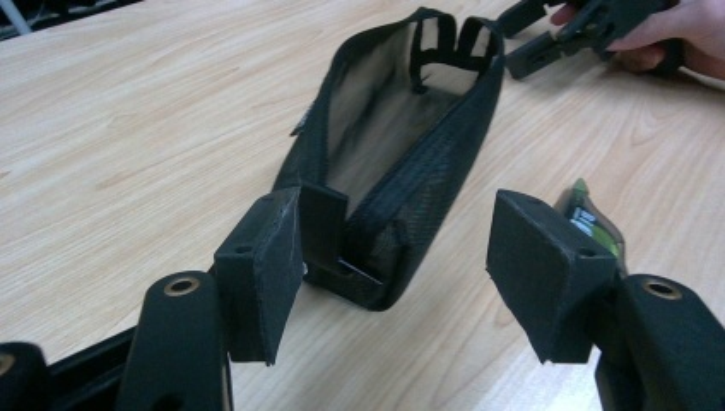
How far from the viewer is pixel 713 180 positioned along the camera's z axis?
24.4cm

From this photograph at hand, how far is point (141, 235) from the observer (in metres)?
0.209

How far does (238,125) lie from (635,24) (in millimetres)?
294

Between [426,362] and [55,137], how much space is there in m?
0.288

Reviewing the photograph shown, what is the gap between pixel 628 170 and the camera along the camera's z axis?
0.249m

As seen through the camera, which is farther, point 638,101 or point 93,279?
point 638,101

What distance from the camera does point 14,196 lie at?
0.739 ft

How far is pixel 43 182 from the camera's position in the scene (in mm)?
233

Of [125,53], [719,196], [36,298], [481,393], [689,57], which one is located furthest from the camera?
[125,53]

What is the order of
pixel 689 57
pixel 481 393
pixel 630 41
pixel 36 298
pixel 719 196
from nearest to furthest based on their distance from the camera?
pixel 481 393 → pixel 36 298 → pixel 719 196 → pixel 630 41 → pixel 689 57

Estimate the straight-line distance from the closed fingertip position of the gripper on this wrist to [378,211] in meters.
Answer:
0.026

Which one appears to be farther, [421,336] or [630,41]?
[630,41]

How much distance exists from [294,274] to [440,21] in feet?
0.761

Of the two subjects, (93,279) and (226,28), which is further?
(226,28)

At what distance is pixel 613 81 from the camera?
0.318 meters

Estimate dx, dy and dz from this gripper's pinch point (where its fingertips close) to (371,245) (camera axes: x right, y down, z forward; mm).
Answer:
(-6, 8, 26)

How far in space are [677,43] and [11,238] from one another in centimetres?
47.6

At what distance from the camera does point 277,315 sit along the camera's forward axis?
0.264ft

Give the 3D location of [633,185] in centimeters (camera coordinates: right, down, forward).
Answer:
(17.7, -1.3, 24.0)

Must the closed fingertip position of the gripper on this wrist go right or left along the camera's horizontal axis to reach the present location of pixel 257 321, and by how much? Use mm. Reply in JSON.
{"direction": "left", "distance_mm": 30}

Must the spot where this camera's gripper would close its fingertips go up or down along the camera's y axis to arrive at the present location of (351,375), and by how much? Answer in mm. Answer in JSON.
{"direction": "down", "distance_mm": 67}

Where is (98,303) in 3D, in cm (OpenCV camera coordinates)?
(-13.1, 4.9, 18.3)

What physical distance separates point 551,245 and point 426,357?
11.1 centimetres

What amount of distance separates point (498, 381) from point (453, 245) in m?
0.072

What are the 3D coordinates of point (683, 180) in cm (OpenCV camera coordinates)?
(21.2, -1.7, 24.4)

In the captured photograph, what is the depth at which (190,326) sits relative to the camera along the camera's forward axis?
0.059 meters

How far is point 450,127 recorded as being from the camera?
15.8 cm
